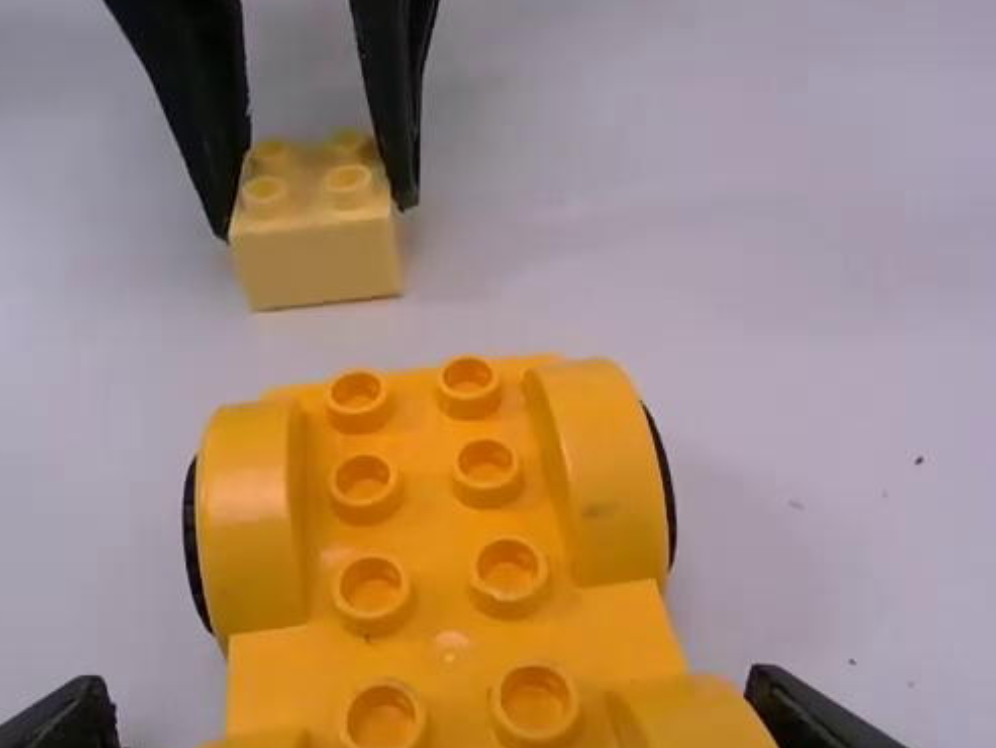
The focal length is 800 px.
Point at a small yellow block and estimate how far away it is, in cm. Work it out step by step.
Location: (314, 225)
Edges: (232, 229), (392, 210)
Size in pixels = √((392 − 232)² + (229 − 210)²) = 161 px
Real size ≈ 3.2 cm
Depth = focal length × real size / size in pixels = 800 × 3.2 / 161 = 15.9 cm
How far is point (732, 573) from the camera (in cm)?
11.6
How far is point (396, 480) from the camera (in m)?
0.10
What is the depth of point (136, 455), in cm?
14.3
